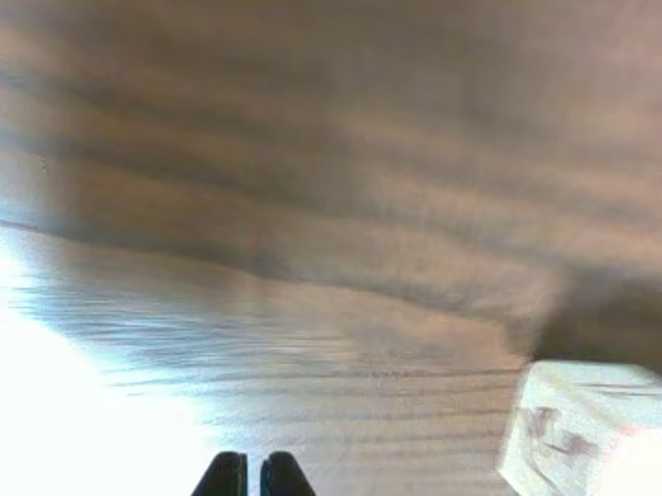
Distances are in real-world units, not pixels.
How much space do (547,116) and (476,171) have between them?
19mm

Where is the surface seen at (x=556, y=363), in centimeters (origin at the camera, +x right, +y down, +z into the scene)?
(5.3, 2.7, 15.0)

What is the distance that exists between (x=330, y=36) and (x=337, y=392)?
0.075 m

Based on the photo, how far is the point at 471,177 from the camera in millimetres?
132

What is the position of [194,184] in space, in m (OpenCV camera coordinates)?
(-0.026, -0.012, 0.114)

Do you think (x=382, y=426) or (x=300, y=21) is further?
(x=382, y=426)

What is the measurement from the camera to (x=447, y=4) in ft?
0.398

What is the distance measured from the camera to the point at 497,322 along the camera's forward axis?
0.143 m

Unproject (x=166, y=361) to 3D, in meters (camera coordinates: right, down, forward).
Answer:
(-0.034, 0.023, 0.121)

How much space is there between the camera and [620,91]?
13.8cm

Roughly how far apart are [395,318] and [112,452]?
67 mm

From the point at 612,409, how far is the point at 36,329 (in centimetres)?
11.7

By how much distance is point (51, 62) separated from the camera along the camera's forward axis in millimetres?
101

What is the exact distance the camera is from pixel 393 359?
0.138 meters

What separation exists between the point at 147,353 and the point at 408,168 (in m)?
0.065

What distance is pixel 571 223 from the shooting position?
0.468ft

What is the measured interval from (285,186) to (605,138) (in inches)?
2.82

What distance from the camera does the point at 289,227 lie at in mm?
122

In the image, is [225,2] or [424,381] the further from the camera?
[424,381]

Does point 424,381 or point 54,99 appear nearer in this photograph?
point 54,99

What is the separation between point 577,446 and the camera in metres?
0.127
